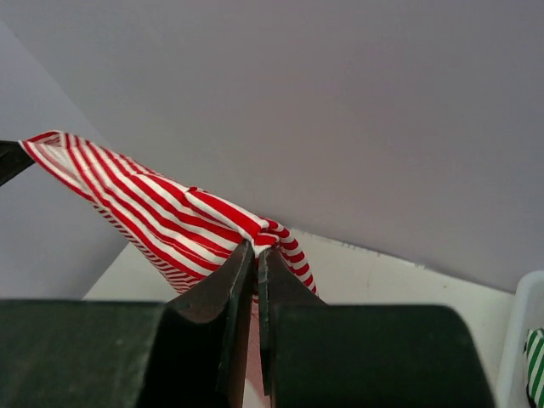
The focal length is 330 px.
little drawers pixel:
Not in frame
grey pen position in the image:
No grey pen visible
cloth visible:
True
